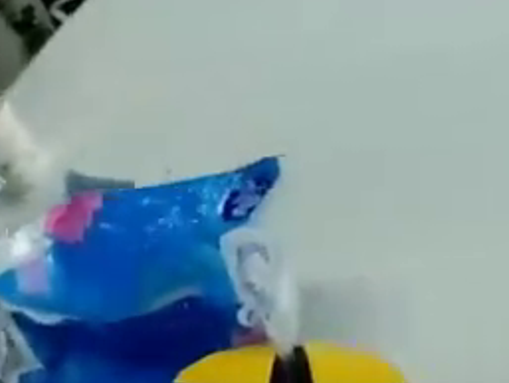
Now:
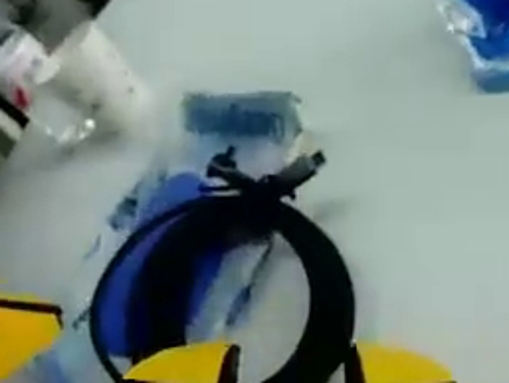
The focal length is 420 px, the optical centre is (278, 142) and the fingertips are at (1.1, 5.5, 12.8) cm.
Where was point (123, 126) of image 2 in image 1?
[31, 184]
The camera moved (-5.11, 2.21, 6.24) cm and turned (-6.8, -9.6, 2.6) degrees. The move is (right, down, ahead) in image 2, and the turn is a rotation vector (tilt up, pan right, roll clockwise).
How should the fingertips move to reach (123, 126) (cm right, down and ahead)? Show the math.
In image 1: (31, 184)
Lens distortion: too large to triangulate
Estimated depth ≈ 33.7 cm
Right of the camera ≈ -13.1 cm
Down from the camera ≈ -1.4 cm
Offset = (right, down, depth) - fingertips = (-13.1, -1.4, 33.7) - (1.1, 5.5, 12.8) = (-14.2, -6.9, 20.9) cm
If I closed now, would that point be between the fingertips? no
